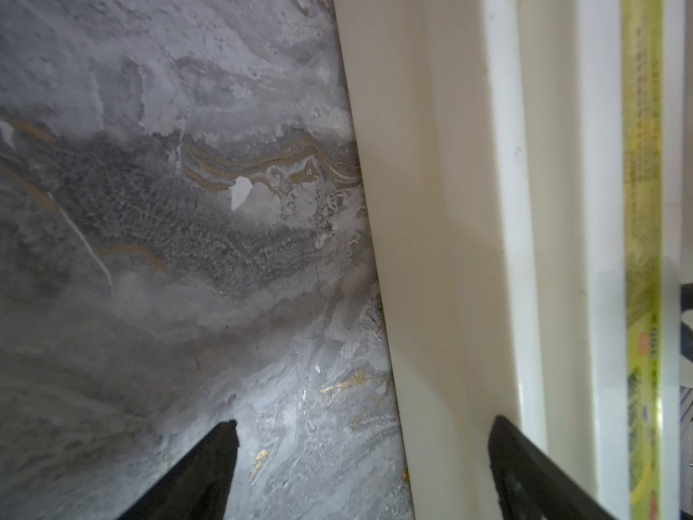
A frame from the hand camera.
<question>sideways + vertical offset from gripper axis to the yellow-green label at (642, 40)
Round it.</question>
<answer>0.08 meters right; 0.10 meters up</answer>
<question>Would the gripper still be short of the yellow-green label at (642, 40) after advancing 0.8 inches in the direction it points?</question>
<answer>yes</answer>
